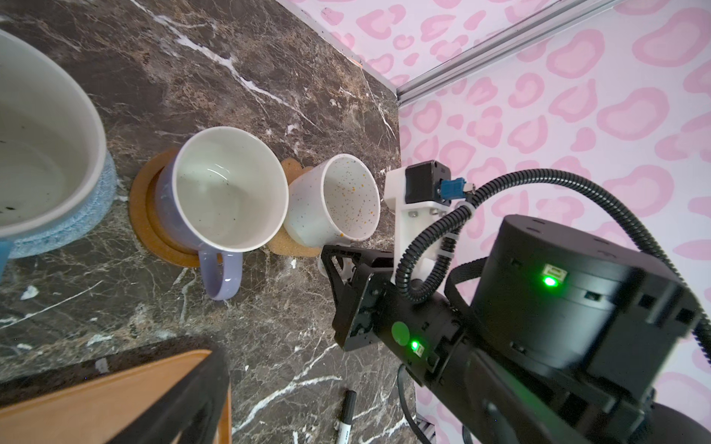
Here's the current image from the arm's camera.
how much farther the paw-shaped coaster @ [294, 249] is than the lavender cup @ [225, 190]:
2.3 in.
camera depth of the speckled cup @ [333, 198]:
13.2 in.
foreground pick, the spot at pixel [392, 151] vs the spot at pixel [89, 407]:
The spot at pixel [89, 407].
